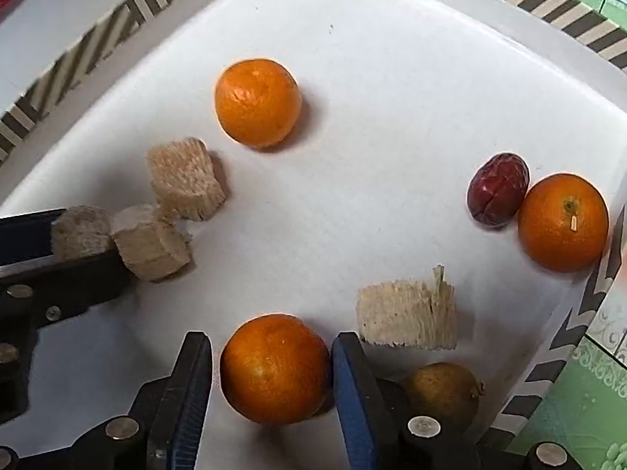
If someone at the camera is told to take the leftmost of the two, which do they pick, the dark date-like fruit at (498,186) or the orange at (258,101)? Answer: the orange
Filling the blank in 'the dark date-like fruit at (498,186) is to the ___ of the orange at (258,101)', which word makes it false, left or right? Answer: left
